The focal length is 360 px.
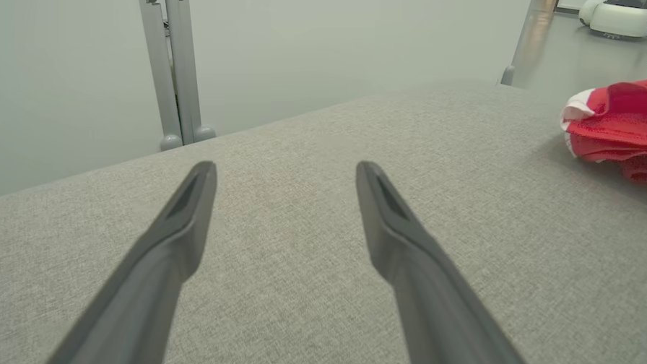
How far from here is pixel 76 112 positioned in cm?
49.0

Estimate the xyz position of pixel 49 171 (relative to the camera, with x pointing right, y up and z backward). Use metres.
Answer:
(-0.438, 0.015, -0.504)

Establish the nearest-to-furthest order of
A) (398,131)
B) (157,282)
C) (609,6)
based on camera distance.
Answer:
1. (157,282)
2. (398,131)
3. (609,6)

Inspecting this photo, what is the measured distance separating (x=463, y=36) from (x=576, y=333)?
2.922 ft

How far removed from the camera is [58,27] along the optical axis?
0.422 meters

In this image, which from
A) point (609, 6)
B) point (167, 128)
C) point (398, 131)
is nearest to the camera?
point (398, 131)

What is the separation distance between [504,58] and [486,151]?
2.863 ft

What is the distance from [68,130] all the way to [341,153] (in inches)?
17.68

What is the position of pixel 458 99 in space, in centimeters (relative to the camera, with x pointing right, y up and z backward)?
(17.7, 11.1, -48.6)

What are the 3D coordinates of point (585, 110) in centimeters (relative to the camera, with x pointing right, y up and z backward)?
(22.0, 6.1, -32.1)

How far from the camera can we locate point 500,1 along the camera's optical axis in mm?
937

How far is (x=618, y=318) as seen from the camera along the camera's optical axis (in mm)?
213

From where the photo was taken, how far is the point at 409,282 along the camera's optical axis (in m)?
0.080

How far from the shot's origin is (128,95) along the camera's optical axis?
0.529 m

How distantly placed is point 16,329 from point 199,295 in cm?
9.2

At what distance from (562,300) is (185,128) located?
586mm

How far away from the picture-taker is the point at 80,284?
0.603 feet

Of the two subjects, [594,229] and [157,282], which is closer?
[157,282]

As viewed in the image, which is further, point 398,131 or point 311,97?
point 311,97

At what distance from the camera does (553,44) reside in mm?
2538

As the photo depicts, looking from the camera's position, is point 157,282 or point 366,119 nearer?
point 157,282

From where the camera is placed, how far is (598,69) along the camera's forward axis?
6.860 feet

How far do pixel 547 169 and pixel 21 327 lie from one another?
1.313 feet
